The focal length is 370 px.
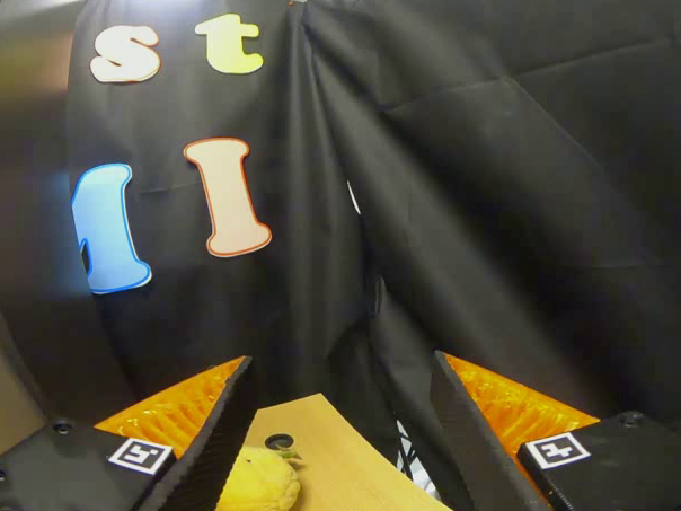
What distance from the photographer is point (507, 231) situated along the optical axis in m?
0.577

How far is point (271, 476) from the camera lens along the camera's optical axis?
43.7 cm

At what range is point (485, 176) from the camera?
588mm

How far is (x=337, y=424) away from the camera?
2.273 feet

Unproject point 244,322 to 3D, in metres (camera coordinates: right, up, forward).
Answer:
(-0.227, -0.184, 0.826)

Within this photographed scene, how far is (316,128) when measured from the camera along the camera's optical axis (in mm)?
955

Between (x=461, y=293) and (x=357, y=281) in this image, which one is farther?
(x=357, y=281)

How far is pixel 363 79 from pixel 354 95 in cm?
6.2

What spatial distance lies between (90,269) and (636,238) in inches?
37.79

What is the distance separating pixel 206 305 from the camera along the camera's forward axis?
77.0 cm

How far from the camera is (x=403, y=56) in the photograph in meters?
0.681

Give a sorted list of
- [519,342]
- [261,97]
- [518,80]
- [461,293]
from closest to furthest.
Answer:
1. [518,80]
2. [519,342]
3. [461,293]
4. [261,97]

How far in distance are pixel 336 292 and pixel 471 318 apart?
382mm

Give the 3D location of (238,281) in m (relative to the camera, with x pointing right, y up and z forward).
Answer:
(-0.237, -0.073, 0.819)

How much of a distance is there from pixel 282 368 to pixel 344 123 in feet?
2.436

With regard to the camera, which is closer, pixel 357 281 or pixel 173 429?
pixel 173 429

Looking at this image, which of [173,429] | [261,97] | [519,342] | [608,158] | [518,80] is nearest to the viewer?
[173,429]

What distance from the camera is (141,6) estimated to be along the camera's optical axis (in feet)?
2.261

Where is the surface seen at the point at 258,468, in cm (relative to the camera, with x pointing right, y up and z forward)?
(-12.1, -37.3, 44.7)

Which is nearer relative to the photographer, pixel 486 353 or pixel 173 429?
pixel 173 429

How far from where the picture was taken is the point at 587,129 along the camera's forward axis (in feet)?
1.380

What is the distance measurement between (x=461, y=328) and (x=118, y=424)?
2.215 ft

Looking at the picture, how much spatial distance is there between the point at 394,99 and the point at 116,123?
649 mm
